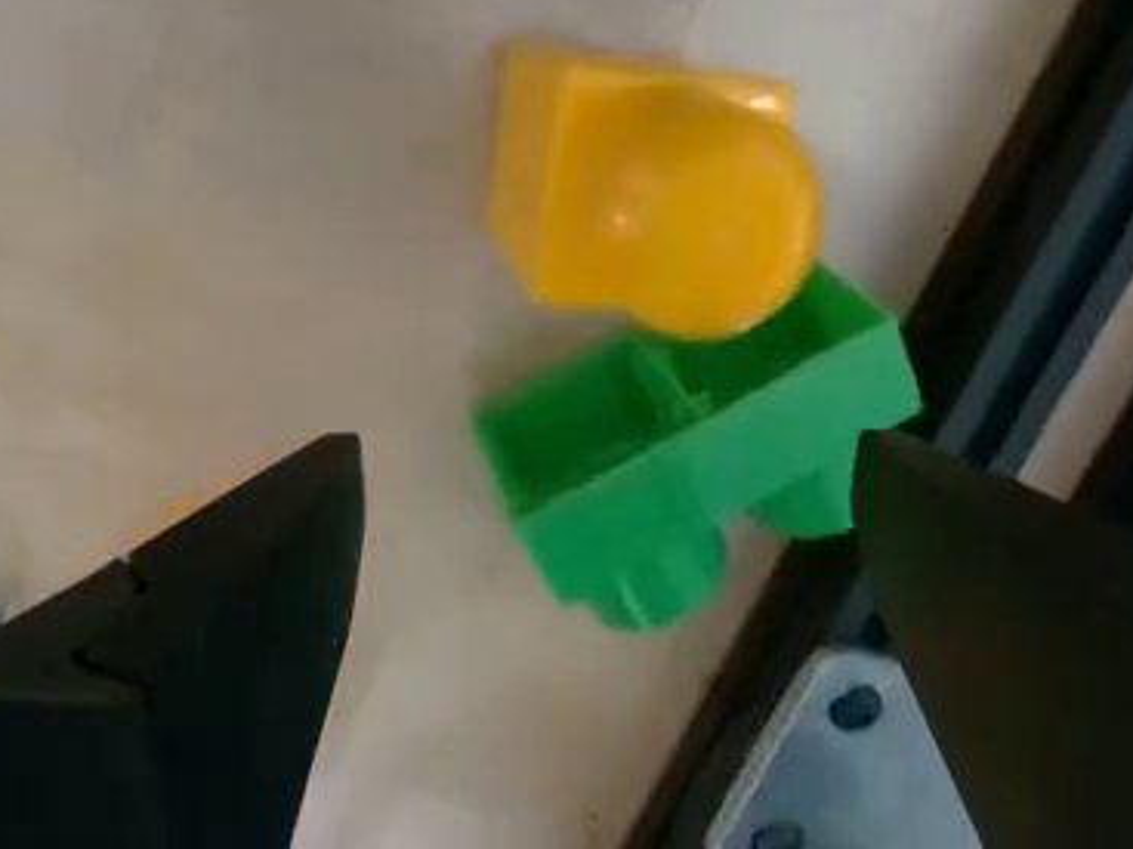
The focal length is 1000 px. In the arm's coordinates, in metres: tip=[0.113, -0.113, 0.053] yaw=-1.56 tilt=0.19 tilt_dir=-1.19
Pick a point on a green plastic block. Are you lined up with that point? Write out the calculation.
Green plastic block: at (693, 455)
Spot straight below the gripper: (510, 310)
Error right in the image ≈ 0.022 m
Error up in the image ≈ -0.014 m
Image right, in the arm's axes = (cos(yaw), sin(yaw)) = (cos(-1.56), sin(-1.56)) = (0.011, -1.000)
Image up, in the arm's axes = (-sin(yaw), cos(yaw)) = (1.000, 0.011)
Move = error right × image right + error up × image up = 0.022 × (0.011, -1.000) + (-0.014) × (1.000, 0.011) = (-0.014, -0.022) m
Goal = tip + move = (0.113, -0.113) + (-0.014, -0.022) = (0.099, -0.135) m
Distance to move = √((-0.014)² + (-0.022)²) = 0.026 m
Lined up (within 0.02 m)? 0.026 ≥ 0.02, so no
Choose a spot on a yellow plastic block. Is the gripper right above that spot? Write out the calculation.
Yellow plastic block: at (649, 196)
Spot straight below the gripper: (510, 310)
Error right in the image ≈ 0.008 m
Error up in the image ≈ 0.027 m
Image right, in the arm's axes = (cos(yaw), sin(yaw)) = (cos(-1.56), sin(-1.56)) = (0.011, -1.000)
Image up, in the arm's axes = (-sin(yaw), cos(yaw)) = (1.000, 0.011)
Move = error right × image right + error up × image up = 0.008 × (0.011, -1.000) + 0.027 × (1.000, 0.011) = (0.027, -0.008) m
Goal = tip + move = (0.113, -0.113) + (0.027, -0.008) = (0.140, -0.121) m
Distance to move = √(0.027² + (-0.008)²) = 0.028 m
Lined up (within 0.02 m)? 0.028 ≥ 0.02, so no
